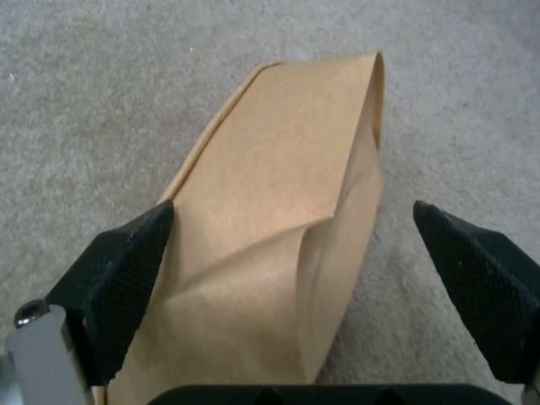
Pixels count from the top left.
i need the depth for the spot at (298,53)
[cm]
Around 22.7 centimeters.
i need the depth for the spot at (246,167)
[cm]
Around 12.2 centimeters.
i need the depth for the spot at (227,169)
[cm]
Around 12.6 centimeters.
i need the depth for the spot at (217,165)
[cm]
Around 12.9 centimeters.
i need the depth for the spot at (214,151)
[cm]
Around 13.5 centimeters.
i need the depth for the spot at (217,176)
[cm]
Around 12.5 centimeters.
